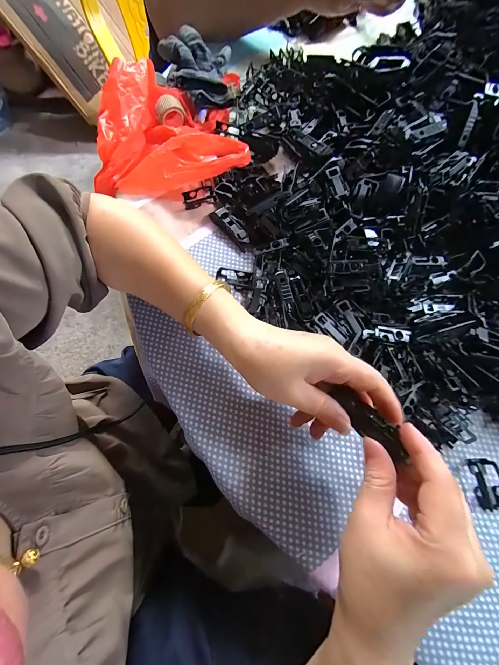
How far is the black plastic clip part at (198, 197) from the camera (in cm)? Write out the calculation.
Edges: (183, 202), (214, 193)
Real span ≈ 3.9 cm
Apparent span = √((214 - 183)² + (202 - 193)²) = 32 px
Focal length ≈ 280 px
Depth = focal length · real span / apparent span = 280 · 3.9 / 32 = 34.1 cm
